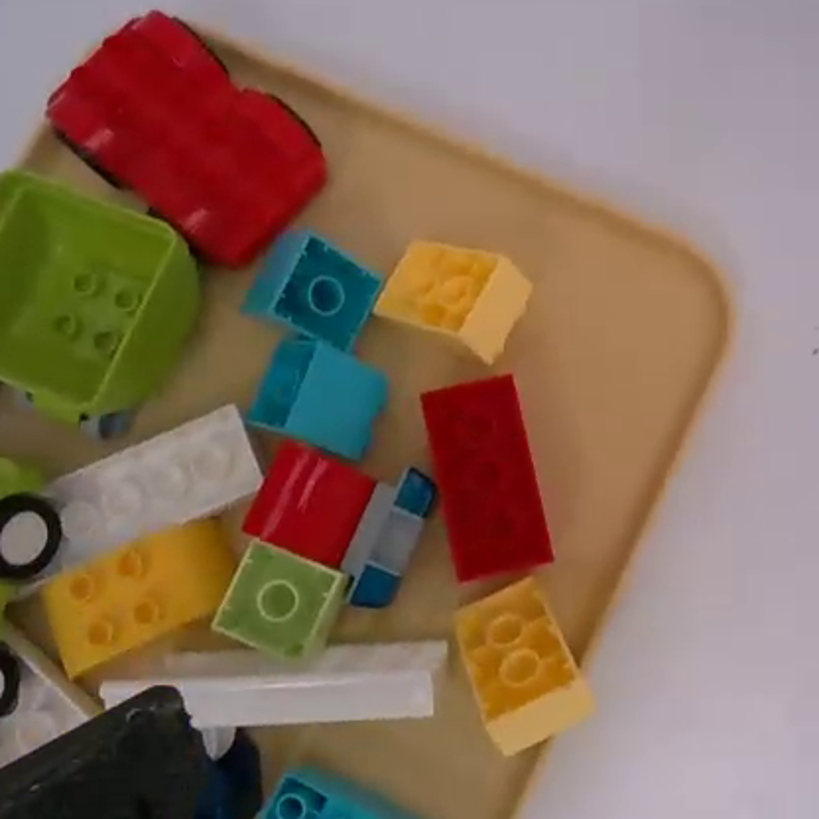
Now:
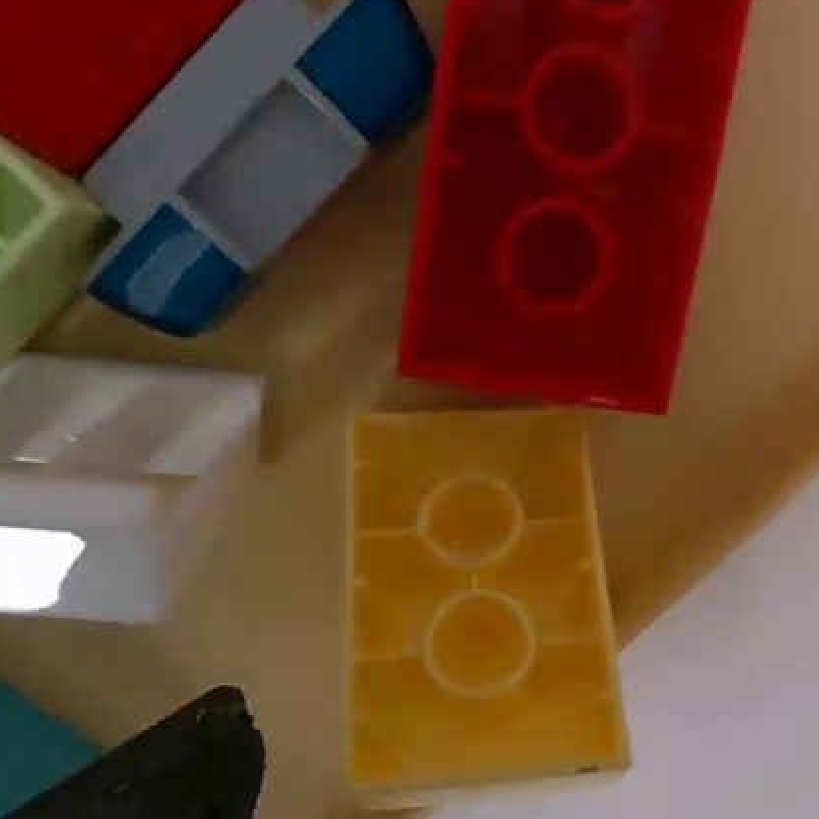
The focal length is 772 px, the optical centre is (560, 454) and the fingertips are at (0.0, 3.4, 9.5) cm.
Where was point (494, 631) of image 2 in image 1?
[526, 664]
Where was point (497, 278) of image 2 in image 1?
[482, 539]
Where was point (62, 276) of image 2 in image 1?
[339, 602]
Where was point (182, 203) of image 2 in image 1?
[371, 562]
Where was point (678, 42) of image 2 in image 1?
[508, 441]
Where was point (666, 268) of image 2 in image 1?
[536, 511]
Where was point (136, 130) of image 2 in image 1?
[352, 545]
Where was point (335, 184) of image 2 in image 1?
[417, 535]
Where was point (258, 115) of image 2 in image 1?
[387, 524]
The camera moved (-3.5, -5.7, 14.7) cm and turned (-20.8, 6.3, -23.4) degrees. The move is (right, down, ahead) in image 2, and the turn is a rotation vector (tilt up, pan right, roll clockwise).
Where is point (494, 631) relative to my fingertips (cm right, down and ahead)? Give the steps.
In image 1: (526, 664)
Lens distortion: small
Corrected for the turn = (526, 664) rotated by (20.8, -6.3, 23.4) degrees = (420, 339)
Shift in y = 339 - 631 = -292 px
Pixels from centre = 339 - 454 = -115 px
Depth = (focal length * move down - pixels from centre * move ahead) / shift = (772 * (-5.7) - (-115) * 14.7) / (-292) = (-4400.4 - (-1690.5)) / (-292) = -2709.9 / (-292) = 9.3 cm
Right of the camera = (x - centre x) * depth / focal length = (494 - 560) * 9.3 / 772 = -0.8 cm
Down from the camera = (y - centre y) * depth / focal length = (631 - 454) * 9.3 / 772 = 2.1 cm
From the fingertips = (right, down, depth) - fingertips = (-0.8, 2.1, 9.3) - (0.0, 3.4, 9.5) = (-0.8, -1.3, -0.2) cm
Is that point where the fingertips would close? maybe
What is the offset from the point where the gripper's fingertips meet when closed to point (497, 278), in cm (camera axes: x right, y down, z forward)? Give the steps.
In image 1: (482, 539)
Lens distortion: small
Corrected for the turn = (482, 539) rotated by (20.8, -6.3, 23.4) degrees = (422, 202)
Shift in y = 202 - 278 = -76 px
Pixels from centre = 202 - 454 = -252 px
Depth = (focal length * move down - pixels from centre * move ahead) / shift = (772 * (-5.7) - (-252) * 14.7) / (-76) = (-4400.4 - (-3704.4)) / (-76) = -696 / (-76) = 9.2 cm
Right of the camera = (x - centre x) * depth / focal length = (497 - 560) * 9.2 / 772 = -0.8 cm
Down from the camera = (y - centre y) * depth / focal length = (278 - 454) * 9.2 / 772 = -2.1 cm
From the fingertips = (right, down, depth) - fingertips = (-0.8, -2.1, 9.2) - (0.0, 3.4, 9.5) = (-0.8, -5.5, -0.3) cm
Is that point where the fingertips would close? no
